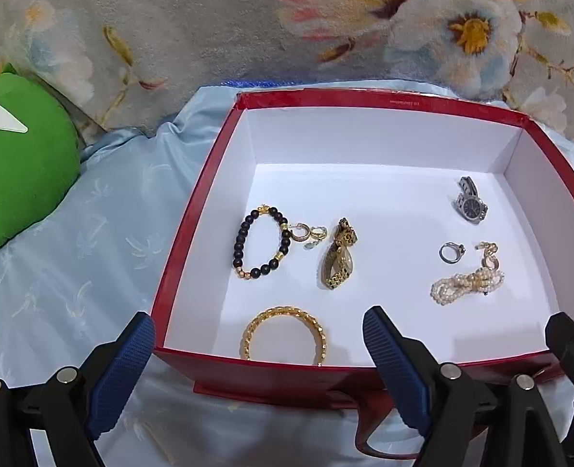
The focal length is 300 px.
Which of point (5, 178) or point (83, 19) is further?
point (5, 178)

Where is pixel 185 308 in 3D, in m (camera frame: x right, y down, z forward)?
(-0.056, 0.042, 0.155)

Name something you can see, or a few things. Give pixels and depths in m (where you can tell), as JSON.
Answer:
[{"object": "twisted gold bangle", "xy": [284, 341]}, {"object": "small gold hoop earring", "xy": [299, 233]}, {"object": "gold link watch", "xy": [338, 260], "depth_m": 0.225}, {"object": "black-bead bracelet", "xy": [260, 243]}]

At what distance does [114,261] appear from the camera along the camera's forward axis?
0.252m

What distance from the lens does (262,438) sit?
0.153 m

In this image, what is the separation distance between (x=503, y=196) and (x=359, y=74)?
0.797 ft

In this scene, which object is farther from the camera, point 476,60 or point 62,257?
point 476,60

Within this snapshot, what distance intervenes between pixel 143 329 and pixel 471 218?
0.287 metres

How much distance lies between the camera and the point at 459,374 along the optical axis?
69 mm

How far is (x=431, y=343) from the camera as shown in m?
0.190

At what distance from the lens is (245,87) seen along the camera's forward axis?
364 mm

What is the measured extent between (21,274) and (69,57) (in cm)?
30.8

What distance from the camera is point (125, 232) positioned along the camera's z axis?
0.904 ft

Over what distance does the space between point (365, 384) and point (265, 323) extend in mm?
100

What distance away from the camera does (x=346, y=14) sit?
0.281 metres

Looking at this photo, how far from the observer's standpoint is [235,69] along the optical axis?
0.357 m

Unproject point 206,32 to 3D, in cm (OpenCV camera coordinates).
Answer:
(-9.6, -25.5, 30.2)

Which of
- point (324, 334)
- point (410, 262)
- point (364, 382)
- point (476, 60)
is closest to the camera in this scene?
point (364, 382)
